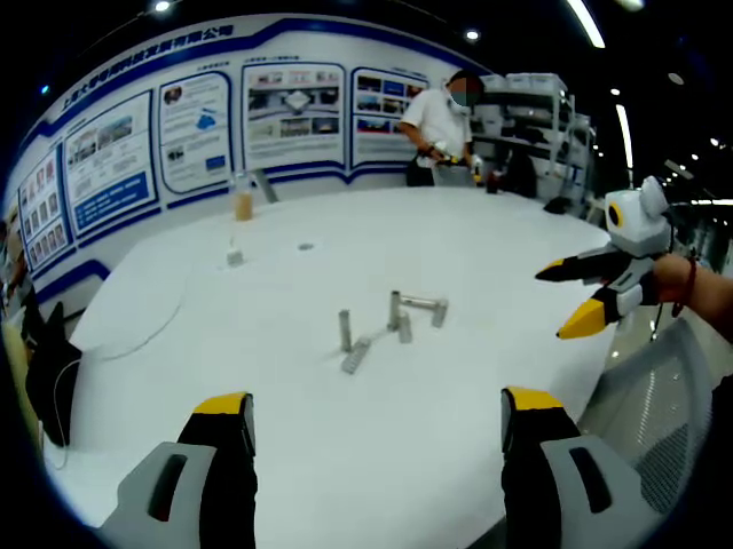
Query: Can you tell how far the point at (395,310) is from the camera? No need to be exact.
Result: 31 centimeters
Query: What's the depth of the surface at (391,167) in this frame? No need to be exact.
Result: 245 centimeters
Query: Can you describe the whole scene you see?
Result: You are looking across a large white table with a few small metallic pieces near its middle, and your two yellow-tipped gripper fingers show at the bottom. A person in a white top stands on the far side, and a hand on the right holds another gripper with yellow tips. Behind the table is a white wall with blue-trimmed posters, and shelves stand to the right.
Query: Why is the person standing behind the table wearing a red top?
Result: The person behind the table is wearing a white top, not a red one.
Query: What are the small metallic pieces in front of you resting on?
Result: The white table
